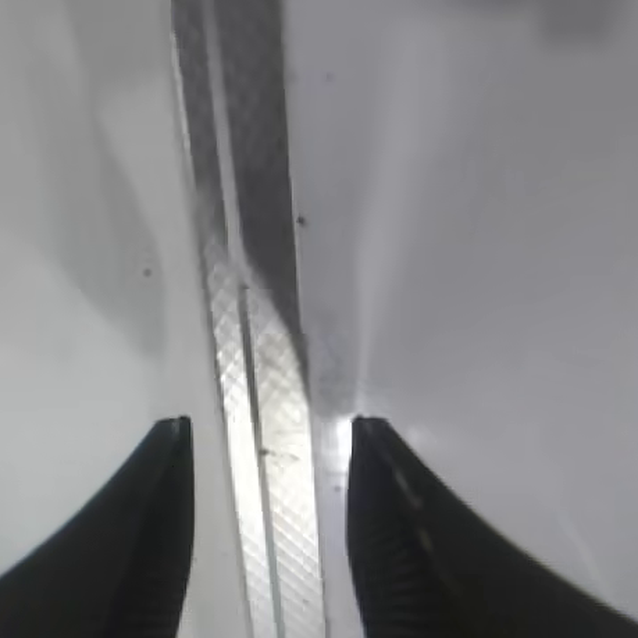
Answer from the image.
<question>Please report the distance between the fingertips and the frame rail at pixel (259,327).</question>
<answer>0.031 m</answer>
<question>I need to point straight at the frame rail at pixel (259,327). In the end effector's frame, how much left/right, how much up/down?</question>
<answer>0.003 m left, 0.021 m up</answer>
